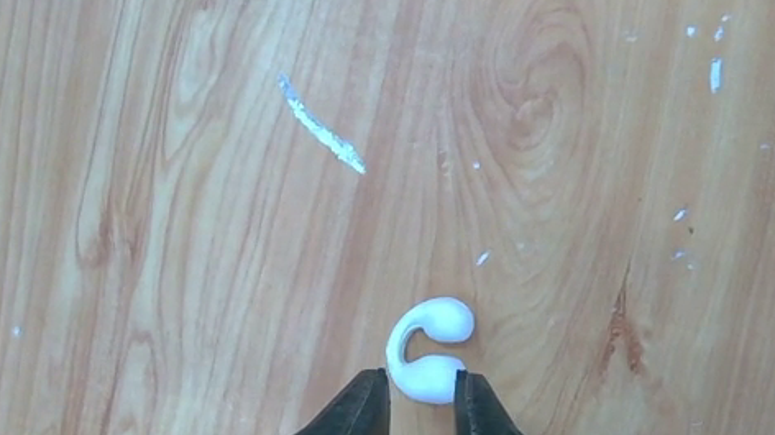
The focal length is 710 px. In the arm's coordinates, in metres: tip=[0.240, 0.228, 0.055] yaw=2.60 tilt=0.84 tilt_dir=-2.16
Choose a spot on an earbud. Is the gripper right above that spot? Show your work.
Earbud: pixel (426, 378)
Spot straight below the gripper: (413, 370)
Offset right in the image: about 0.004 m
Offset up in the image: about -0.002 m
Image right, in the arm's axes = (cos(yaw), sin(yaw)) = (cos(2.60), sin(2.60)) = (-0.857, 0.516)
Image up, in the arm's axes = (-sin(yaw), cos(yaw)) = (-0.516, -0.857)
Move = offset right * image right + offset up * image up = 0.004 * (-0.857, 0.516) + (-0.002) * (-0.516, -0.857) = (-0.002, 0.004) m
Goal = tip + move = (0.240, 0.228) + (-0.002, 0.004) = (0.238, 0.232) m
Length of the move = sqrt((-0.002)^2 + 0.004^2) = 0.004 m
Lined up (within 0.02 m)? 0.004 < 0.02, so yes
